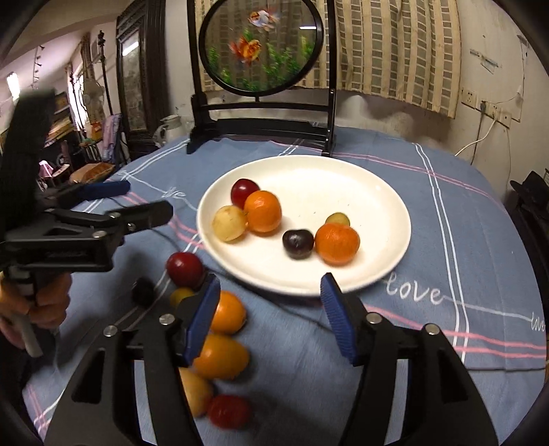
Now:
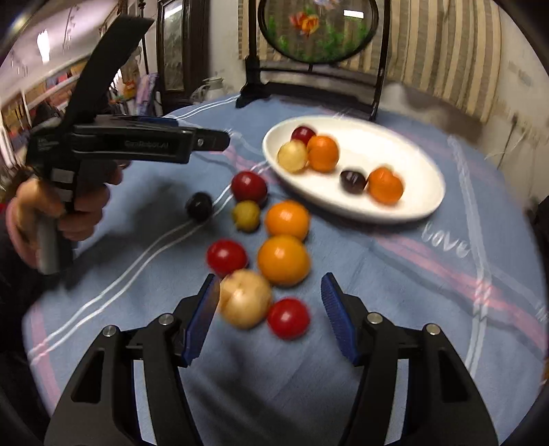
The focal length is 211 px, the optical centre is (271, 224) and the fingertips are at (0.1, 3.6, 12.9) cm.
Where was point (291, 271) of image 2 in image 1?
[222, 369]
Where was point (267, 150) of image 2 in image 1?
[200, 222]
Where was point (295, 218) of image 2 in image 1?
[227, 310]
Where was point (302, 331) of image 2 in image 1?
[242, 424]
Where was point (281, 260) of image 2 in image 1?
[209, 359]
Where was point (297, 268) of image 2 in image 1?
[229, 366]
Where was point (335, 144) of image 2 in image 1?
[276, 199]
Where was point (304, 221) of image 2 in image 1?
[237, 310]
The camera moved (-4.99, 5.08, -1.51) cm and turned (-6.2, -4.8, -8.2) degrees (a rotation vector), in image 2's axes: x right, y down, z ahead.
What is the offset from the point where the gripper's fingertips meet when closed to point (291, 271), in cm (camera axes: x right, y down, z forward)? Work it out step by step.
Match in image 1: (222, 369)
Lens distortion: too large to triangulate
Depth by eye ≈ 14.3 cm
Right of the camera = (x − centre x) × depth ÷ focal length = (291 − 271) × 14.3 ÷ 211 = 1.4 cm
Down from the camera = (y − centre y) × depth ÷ focal length = (271 − 224) × 14.3 ÷ 211 = 3.2 cm
Offset = (right, down, depth) − fingertips = (1.4, 3.2, 14.3) − (0.1, 3.6, 12.9) = (1.3, -0.4, 1.4) cm
Between the fingers? maybe
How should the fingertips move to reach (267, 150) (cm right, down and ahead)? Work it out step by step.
Match in image 1: (200, 222)
Lens distortion: small
Without the rotation = (200, 222) rotated by (6.2, 4.8, 8.2) degrees = (221, 191)
Shift in x = 221 − 267 = -46 px
Pixels from centre = 221 − 271 = -50 px
Depth = (focal length × move right − pixels from centre × move ahead) ÷ shift = (211 × (-4.99) − (-50) × (-1.51)) ÷ (-46) = (-1052.89 − 75.5) ÷ (-46) = -1128.39 ÷ (-46) = 24.5 cm
Right of the camera ≈ -0.6 cm
Down from the camera ≈ -9.0 cm
Offset = (right, down, depth) − fingertips = (-0.6, -9.0, 24.5) − (0.1, 3.6, 12.9) = (-0.7, -12.6, 11.6) cm
Between the fingers? no
